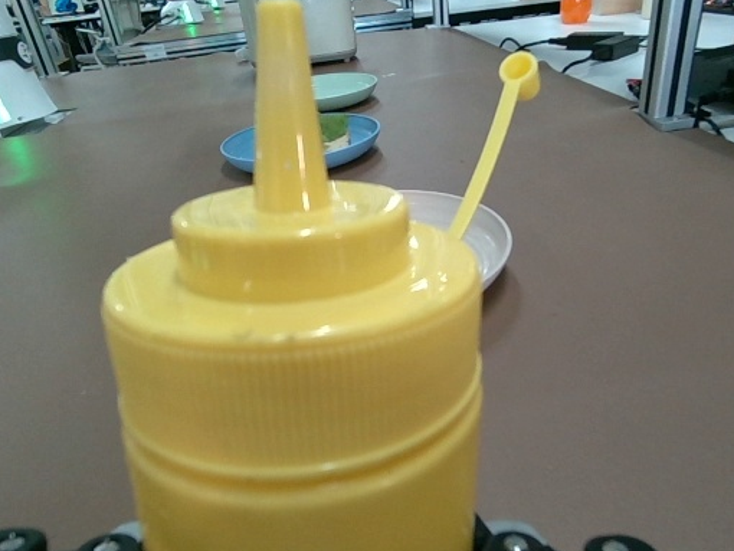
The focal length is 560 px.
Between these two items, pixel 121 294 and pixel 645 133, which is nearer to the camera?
pixel 121 294

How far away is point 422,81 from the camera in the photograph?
3.357ft

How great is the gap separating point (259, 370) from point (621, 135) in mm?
676

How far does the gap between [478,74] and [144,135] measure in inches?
23.22

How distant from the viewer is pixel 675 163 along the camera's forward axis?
552 mm

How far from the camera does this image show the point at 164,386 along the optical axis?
69mm

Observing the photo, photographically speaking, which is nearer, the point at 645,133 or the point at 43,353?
the point at 43,353

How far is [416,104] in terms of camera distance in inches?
34.48

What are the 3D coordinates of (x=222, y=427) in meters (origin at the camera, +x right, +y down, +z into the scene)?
(-0.018, 0.019, 0.068)

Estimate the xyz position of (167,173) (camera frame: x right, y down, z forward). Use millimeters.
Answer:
(-248, -127, 704)

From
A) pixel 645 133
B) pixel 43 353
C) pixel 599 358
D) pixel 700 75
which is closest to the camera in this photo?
pixel 599 358

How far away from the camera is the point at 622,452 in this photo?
25.1 centimetres

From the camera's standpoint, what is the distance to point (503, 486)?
24.2 cm

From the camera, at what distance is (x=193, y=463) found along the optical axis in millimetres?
71

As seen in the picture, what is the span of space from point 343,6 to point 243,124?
55.9 cm

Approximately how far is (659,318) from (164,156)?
660 millimetres

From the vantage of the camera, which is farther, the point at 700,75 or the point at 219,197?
the point at 700,75

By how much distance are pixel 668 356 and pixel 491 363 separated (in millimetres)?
98

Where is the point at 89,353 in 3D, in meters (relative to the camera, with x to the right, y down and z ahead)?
(-0.184, 0.052, 0.374)

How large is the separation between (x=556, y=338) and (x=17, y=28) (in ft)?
4.049

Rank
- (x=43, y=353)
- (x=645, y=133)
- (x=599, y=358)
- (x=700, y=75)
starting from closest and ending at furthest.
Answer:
(x=599, y=358) → (x=43, y=353) → (x=645, y=133) → (x=700, y=75)

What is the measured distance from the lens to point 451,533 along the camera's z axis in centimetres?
8.6

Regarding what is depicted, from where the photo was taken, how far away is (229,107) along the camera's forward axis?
1.010 m
